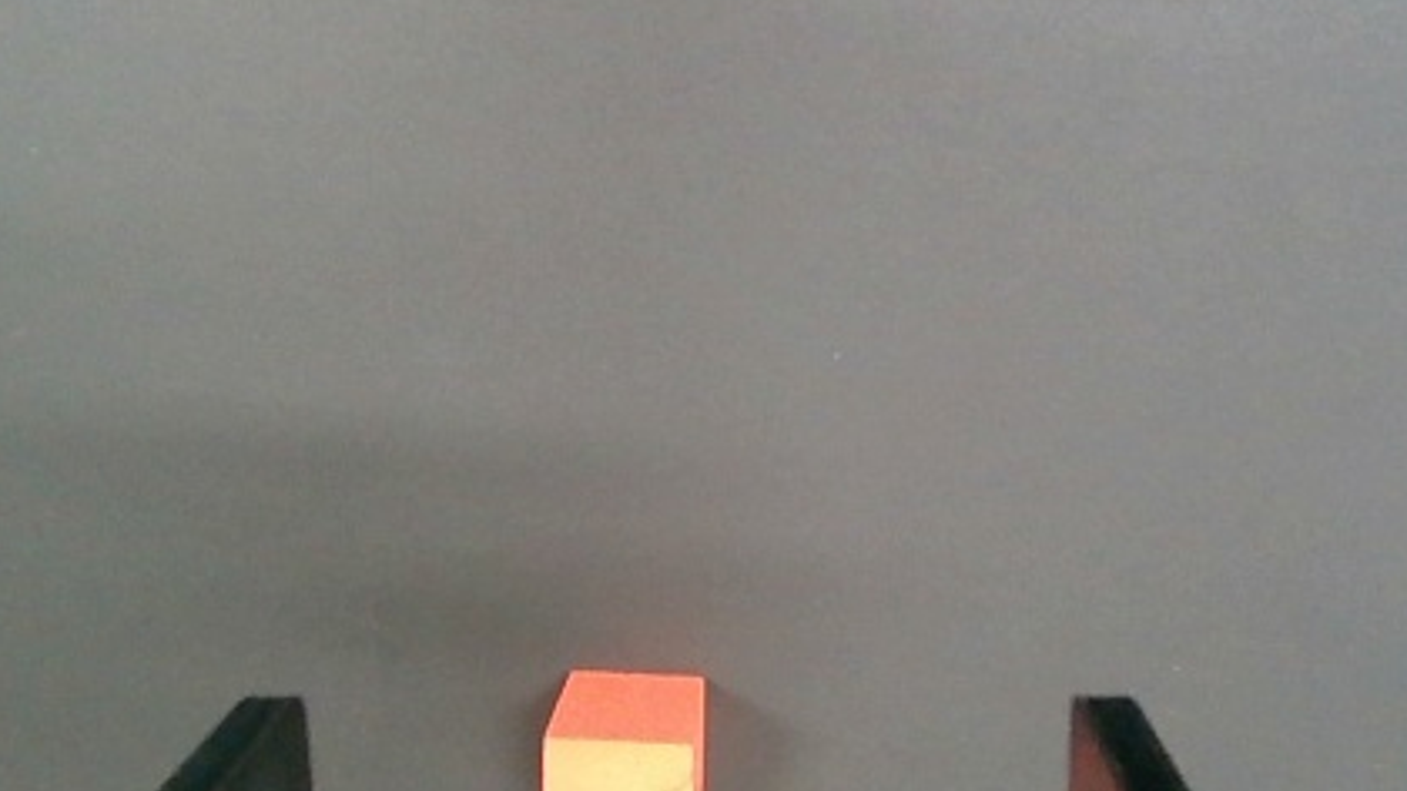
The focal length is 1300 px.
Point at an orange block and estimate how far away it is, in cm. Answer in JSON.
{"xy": [624, 732], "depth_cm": 52.6}
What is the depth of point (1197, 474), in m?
0.551
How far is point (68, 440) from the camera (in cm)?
56.9
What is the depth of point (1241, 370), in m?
0.545
